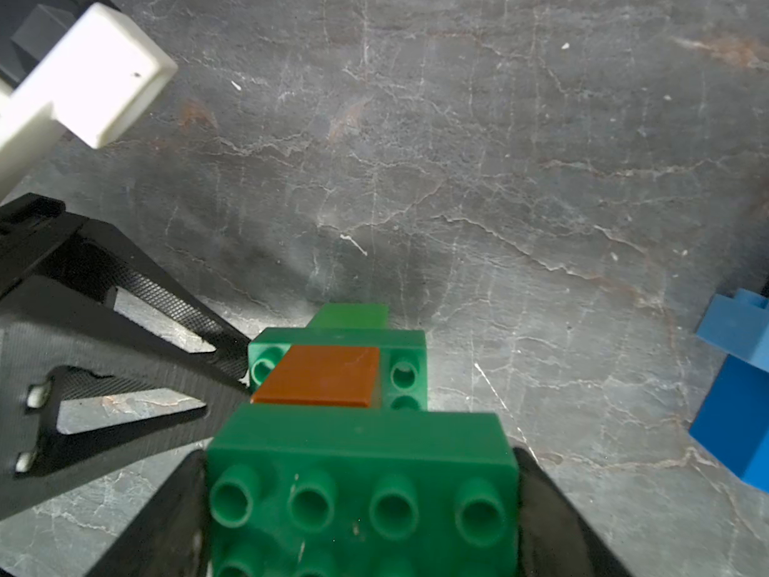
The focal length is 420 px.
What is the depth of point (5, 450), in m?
0.12
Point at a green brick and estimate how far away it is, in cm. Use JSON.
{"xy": [364, 506], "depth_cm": 8.3}
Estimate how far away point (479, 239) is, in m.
0.19
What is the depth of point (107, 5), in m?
0.11
